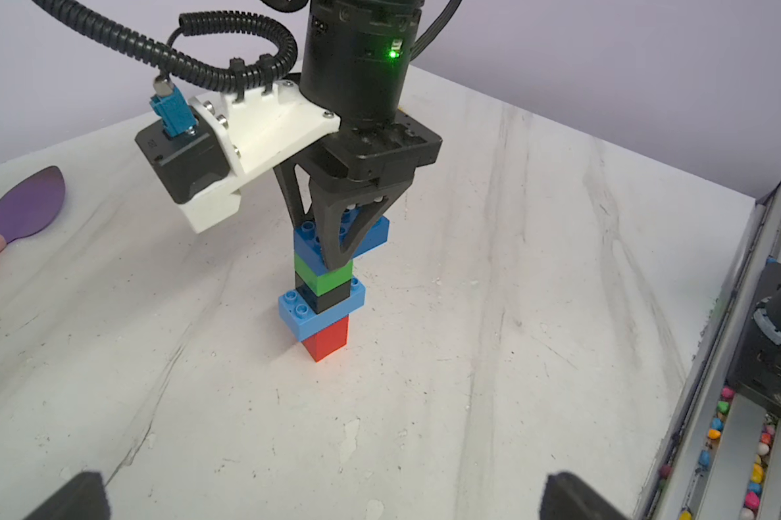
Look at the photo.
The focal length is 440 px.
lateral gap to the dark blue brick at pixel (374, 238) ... 3.0 cm to the right
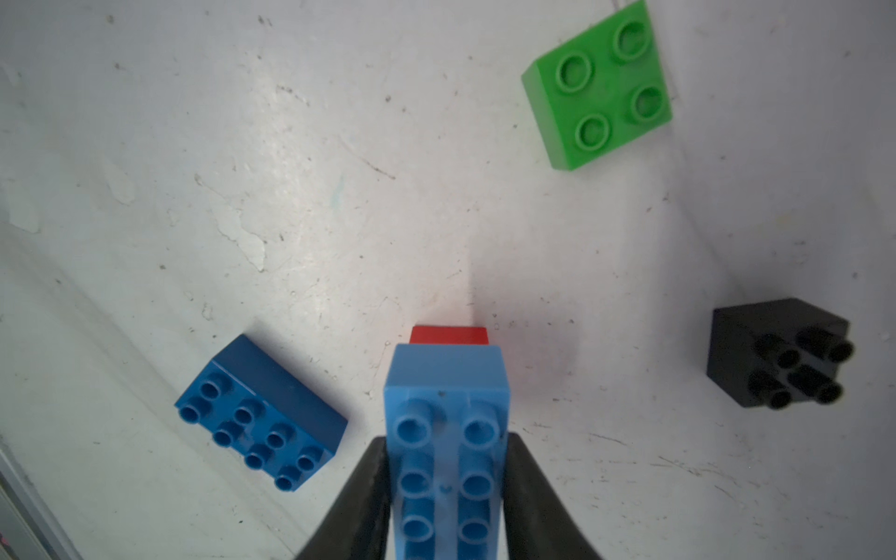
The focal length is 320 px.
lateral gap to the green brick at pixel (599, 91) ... 4.4 cm to the right
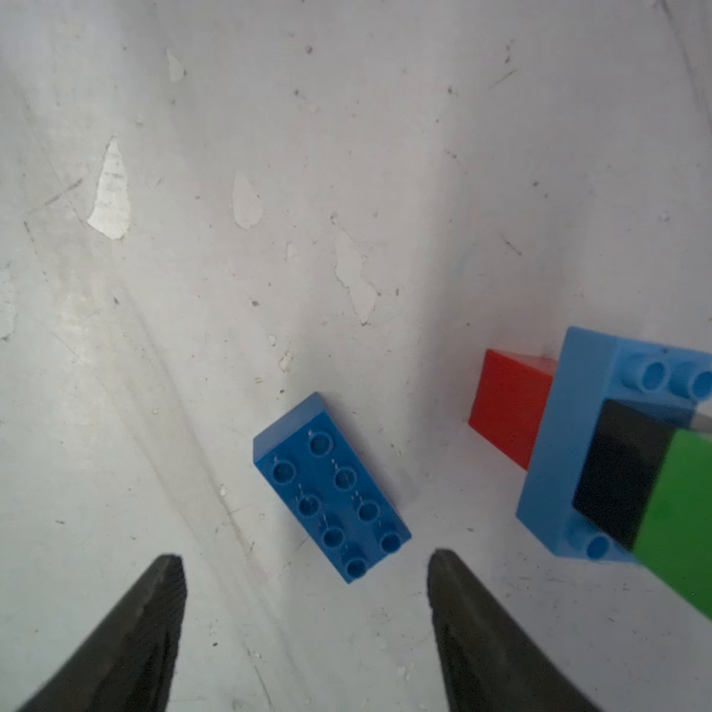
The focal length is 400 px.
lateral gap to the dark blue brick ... 1.0 cm to the right
